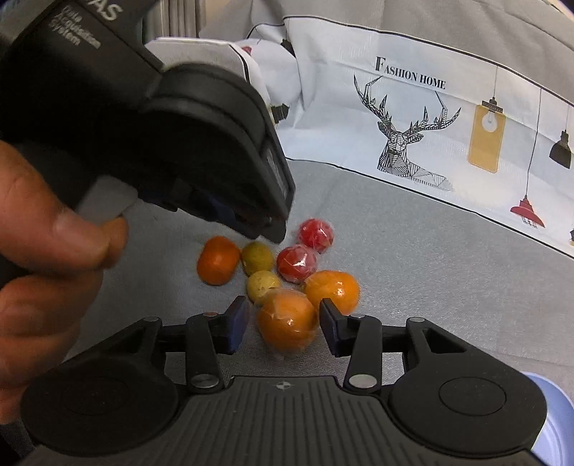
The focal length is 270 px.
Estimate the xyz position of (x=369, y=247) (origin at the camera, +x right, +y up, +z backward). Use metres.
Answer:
(0.081, -0.007, -0.251)

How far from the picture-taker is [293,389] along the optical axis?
0.177ft

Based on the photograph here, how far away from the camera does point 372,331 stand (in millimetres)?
85

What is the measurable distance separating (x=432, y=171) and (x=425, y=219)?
0.141m

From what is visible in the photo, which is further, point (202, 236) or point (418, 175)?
point (418, 175)

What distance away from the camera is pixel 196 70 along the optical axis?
63 millimetres

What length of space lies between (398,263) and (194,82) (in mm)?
229

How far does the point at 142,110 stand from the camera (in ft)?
0.191

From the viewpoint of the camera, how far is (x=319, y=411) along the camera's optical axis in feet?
0.152

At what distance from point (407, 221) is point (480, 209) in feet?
0.485

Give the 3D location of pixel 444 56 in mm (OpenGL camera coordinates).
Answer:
(272, 314, -315)

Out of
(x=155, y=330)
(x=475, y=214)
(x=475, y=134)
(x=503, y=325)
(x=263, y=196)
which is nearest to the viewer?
(x=155, y=330)

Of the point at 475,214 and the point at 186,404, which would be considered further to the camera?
the point at 475,214

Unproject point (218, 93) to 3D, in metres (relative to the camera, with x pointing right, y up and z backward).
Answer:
(-0.019, 0.041, -0.065)

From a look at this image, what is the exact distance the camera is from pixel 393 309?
200 millimetres

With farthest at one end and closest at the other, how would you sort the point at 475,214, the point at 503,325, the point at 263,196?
the point at 475,214 > the point at 503,325 > the point at 263,196

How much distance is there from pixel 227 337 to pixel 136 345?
0.033 meters

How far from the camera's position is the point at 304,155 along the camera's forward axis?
0.395m

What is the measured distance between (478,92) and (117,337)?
532 millimetres

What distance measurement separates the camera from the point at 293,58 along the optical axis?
1.285 ft

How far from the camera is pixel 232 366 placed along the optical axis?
0.531 feet

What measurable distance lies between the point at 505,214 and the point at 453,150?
0.138 meters

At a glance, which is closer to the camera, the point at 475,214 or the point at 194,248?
the point at 194,248
